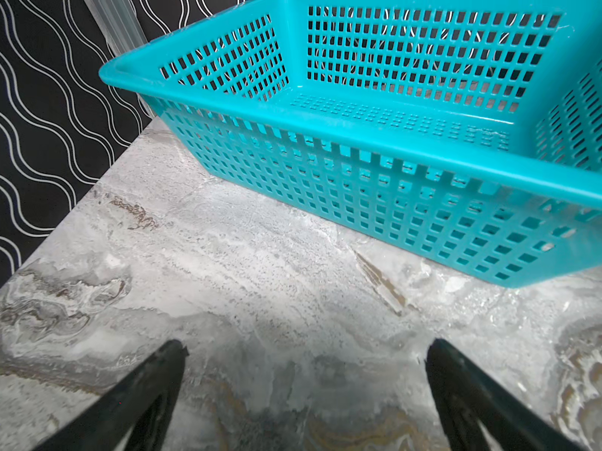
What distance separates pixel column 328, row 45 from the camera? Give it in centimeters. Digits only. 30.9
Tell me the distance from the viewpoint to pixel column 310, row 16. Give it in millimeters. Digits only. 298
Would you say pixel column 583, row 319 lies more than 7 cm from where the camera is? yep
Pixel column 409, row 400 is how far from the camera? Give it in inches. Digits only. 5.2
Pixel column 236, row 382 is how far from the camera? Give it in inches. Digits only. 5.8
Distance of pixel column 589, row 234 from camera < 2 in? nope
